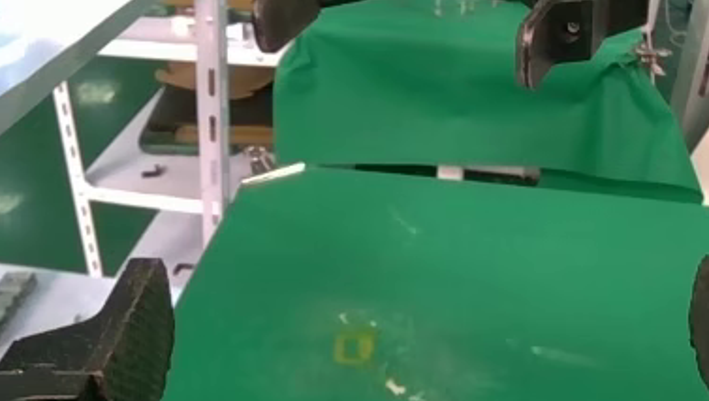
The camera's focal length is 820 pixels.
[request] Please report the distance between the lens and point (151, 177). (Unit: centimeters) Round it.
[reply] 175 cm
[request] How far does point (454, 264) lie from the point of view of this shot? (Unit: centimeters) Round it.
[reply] 77 cm
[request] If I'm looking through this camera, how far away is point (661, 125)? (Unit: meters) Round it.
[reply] 1.31 m
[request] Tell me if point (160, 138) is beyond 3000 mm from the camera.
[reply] no
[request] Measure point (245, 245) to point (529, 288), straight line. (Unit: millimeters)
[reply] 269 mm
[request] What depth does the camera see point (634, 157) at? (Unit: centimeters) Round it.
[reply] 132 cm
